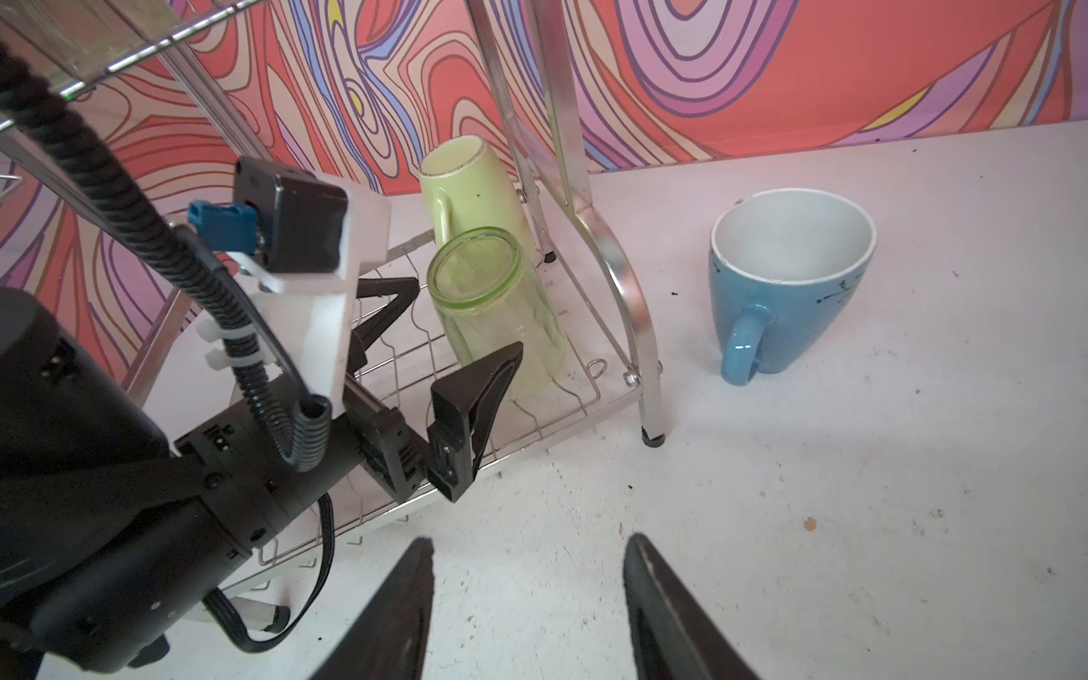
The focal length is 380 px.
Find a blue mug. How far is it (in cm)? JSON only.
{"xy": [791, 239], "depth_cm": 26.2}
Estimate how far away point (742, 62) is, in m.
0.41
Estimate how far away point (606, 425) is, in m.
0.30
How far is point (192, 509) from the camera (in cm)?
14.3
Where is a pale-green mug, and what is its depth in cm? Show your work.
Position in the image: (470, 194)
Edges: (432, 218), (515, 191)
Size in pixels = √((515 - 432)² + (218 - 191)²) = 87 px
Physical size ≈ 7.1 cm
Distance from the camera = focal length · physical size / size in pixels = 380 · 7.1 / 87 = 31.0 cm
